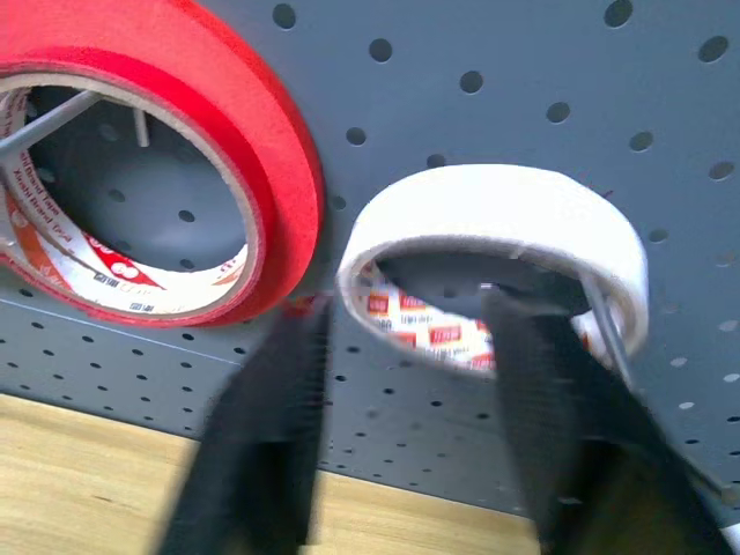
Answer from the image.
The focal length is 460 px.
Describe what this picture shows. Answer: A gripper with two dark fingers reaches toward a white roll of tape hanging on a metal hook on a grey pegboard, with a red roll of tape hanging to its left and a light wooden surface below.
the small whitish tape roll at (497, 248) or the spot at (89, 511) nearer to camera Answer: small whitish tape roll at (497, 248)
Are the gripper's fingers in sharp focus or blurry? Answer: Blurry and out of focus
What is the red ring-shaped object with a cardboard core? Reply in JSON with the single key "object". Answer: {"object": "roll of tape"}
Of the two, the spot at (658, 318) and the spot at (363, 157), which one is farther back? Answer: spot at (658, 318)
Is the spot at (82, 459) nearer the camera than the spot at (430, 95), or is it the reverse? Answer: spot at (430, 95)
